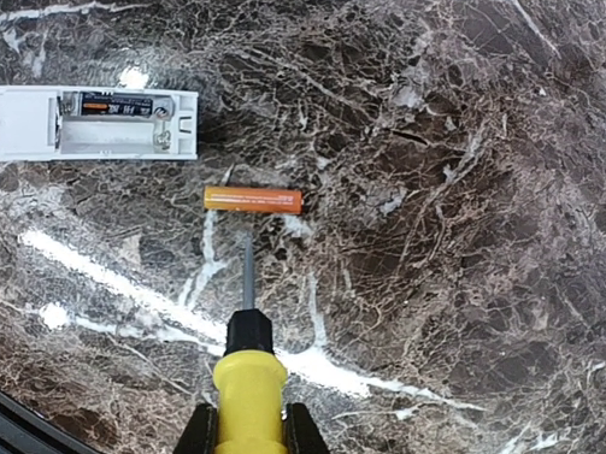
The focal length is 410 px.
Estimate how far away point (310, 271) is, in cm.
18.7
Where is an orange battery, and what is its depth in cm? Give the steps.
Pixel: (219, 198)
Edges: (204, 197), (301, 202)
Apparent span = sqrt((301 - 204)**2 + (202 - 197)**2) = 97 px
Real span ~ 4.3 cm
Depth = focal length * real span / apparent span = 410 * 4.3 / 97 = 18.2 cm
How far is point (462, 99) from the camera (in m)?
0.176
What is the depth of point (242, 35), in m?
0.186
